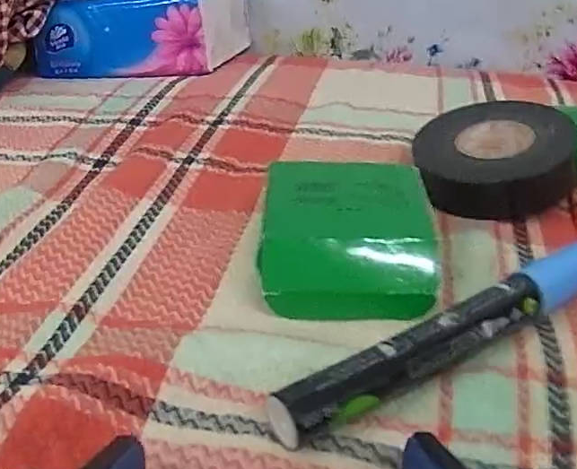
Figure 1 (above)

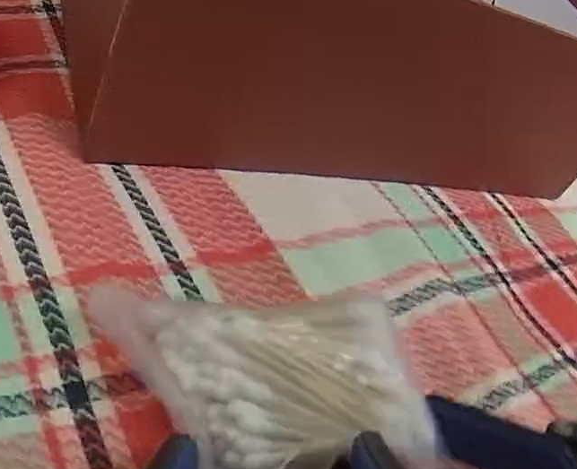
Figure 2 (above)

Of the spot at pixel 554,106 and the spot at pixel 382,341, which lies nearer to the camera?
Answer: The spot at pixel 382,341.
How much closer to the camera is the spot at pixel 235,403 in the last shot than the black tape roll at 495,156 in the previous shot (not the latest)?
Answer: 12.5 cm.
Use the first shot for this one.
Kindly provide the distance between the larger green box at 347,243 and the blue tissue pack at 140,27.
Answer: 27.6 cm.
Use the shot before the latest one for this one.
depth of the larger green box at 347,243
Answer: 21.4 cm.
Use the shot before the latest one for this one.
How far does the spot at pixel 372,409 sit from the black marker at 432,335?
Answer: 2.8 cm.
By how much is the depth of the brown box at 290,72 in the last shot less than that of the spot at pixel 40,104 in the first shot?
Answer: 14.8 cm.
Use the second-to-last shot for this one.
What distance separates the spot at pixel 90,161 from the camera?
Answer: 31.4 cm.
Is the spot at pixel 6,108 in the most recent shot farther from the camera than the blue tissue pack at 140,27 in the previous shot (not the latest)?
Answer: No.
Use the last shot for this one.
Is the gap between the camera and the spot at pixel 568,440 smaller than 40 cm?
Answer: Yes.
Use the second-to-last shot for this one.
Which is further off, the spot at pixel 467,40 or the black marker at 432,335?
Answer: The spot at pixel 467,40.
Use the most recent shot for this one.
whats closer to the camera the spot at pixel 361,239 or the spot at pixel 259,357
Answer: The spot at pixel 259,357.
